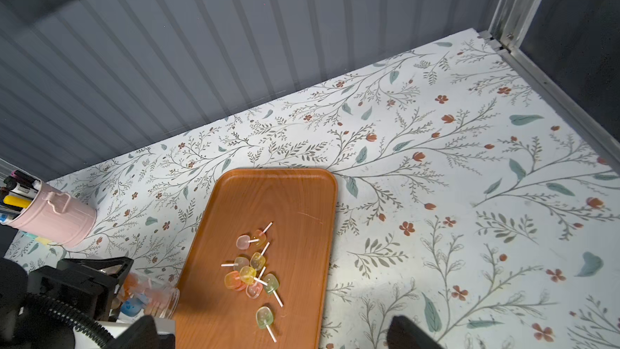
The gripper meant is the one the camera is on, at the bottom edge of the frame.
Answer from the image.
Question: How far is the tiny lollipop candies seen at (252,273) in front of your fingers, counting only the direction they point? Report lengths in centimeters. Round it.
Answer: Roughly 19 cm.

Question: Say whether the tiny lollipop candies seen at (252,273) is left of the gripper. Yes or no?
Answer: yes

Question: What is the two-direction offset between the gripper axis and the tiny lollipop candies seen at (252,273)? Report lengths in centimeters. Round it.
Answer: Left by 3 cm, down by 15 cm.

